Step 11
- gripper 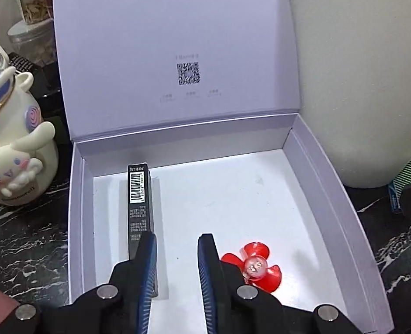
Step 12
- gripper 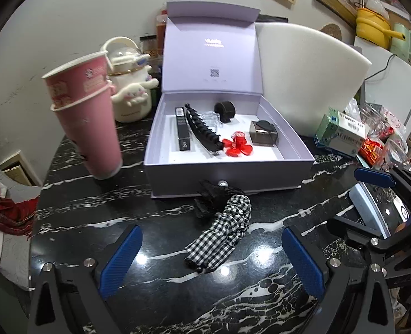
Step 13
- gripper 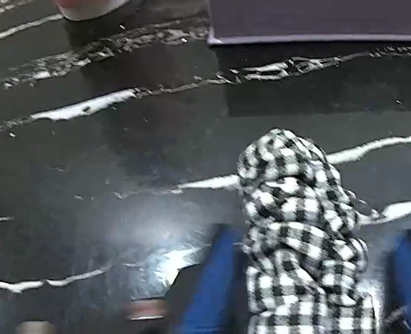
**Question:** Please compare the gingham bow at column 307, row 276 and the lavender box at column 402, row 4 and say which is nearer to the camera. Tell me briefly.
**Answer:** the gingham bow

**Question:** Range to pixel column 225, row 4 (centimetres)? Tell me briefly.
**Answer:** Close to 17.2 centimeters.

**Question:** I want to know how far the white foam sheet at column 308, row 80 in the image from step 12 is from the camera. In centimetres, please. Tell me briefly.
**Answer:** Around 27.3 centimeters.

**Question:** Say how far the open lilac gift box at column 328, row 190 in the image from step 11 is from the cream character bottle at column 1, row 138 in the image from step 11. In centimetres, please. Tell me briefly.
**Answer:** Roughly 28.3 centimeters.

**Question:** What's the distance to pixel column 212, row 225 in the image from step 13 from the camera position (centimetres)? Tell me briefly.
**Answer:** Approximately 13.9 centimeters.

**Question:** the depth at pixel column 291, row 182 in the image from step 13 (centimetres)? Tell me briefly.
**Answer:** 10.9 centimeters, roughly.

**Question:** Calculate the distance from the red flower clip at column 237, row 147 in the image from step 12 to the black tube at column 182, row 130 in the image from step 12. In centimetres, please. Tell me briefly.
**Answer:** 9.5 centimeters or so.

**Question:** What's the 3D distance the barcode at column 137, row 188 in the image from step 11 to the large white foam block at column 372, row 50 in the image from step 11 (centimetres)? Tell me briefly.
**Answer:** 24.3 centimeters or so.

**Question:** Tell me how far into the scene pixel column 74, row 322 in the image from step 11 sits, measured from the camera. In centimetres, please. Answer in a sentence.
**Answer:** The depth is 5.9 centimeters.

